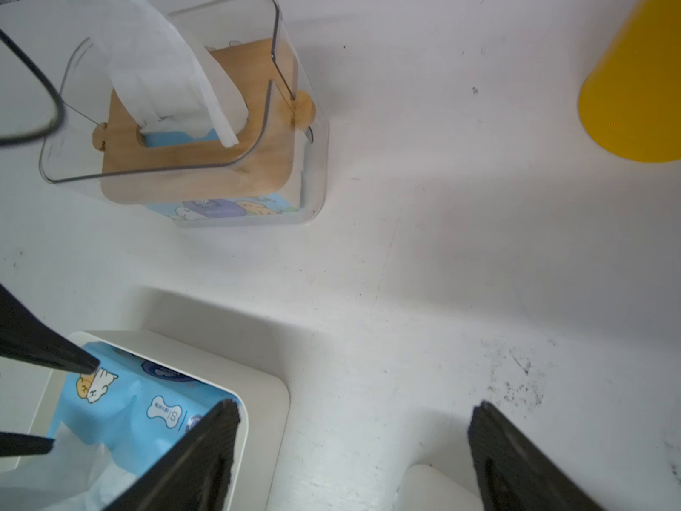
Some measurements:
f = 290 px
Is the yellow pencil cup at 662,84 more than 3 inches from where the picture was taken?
yes
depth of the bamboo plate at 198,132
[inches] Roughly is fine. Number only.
9
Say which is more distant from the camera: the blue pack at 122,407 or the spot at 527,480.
blue pack at 122,407
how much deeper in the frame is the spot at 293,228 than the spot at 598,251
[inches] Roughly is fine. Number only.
3
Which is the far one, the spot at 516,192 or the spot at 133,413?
spot at 516,192
